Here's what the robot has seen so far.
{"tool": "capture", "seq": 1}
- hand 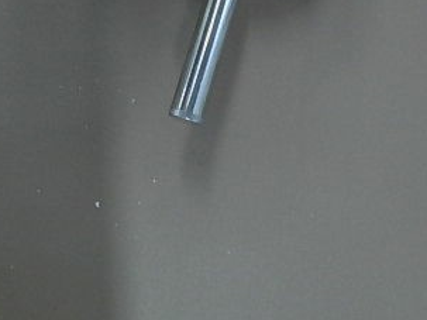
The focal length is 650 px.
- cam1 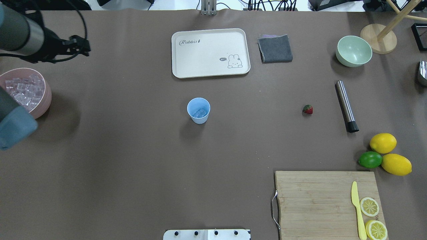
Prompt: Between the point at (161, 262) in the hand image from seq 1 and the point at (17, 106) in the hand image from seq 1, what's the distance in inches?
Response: 5.1 inches

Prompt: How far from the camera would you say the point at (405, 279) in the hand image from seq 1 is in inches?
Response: 16.1 inches

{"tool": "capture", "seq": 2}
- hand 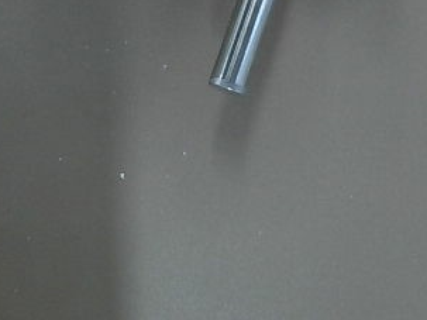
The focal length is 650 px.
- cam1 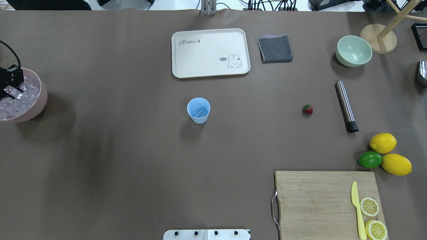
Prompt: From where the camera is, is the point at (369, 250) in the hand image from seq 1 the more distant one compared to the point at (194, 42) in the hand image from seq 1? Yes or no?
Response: Yes

